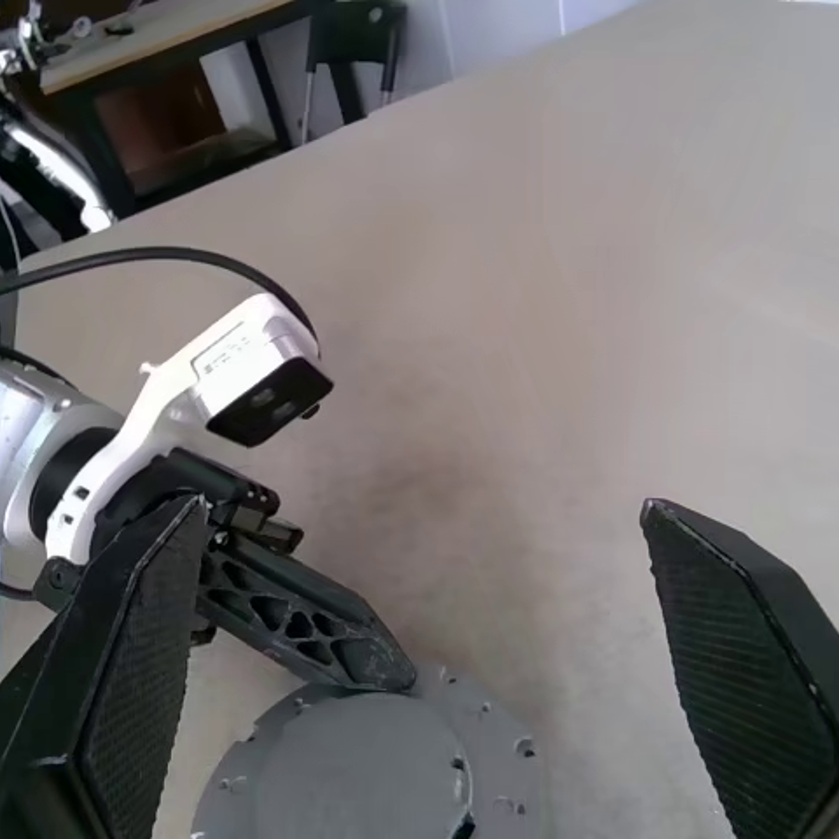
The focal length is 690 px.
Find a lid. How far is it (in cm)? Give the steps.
Pixel: (360, 769)
Endpoints: (228, 750), (533, 750)
Apparent size = 533 - 228 = 305 px
True size ≈ 8.1 cm
Distance = focal length * true size / apparent size = 690 * 8.1 / 305 = 18.3 cm
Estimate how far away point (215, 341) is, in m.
0.214
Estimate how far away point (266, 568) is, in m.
0.187
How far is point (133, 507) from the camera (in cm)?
19.8
